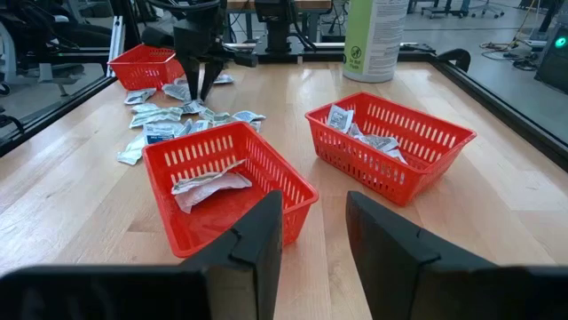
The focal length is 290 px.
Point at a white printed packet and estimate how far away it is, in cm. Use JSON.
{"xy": [340, 118], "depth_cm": 34.5}
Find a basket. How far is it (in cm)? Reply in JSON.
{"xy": [432, 139], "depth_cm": 33.0}
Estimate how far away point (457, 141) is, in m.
0.308
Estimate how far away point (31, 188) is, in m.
0.320
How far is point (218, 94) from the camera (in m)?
0.534
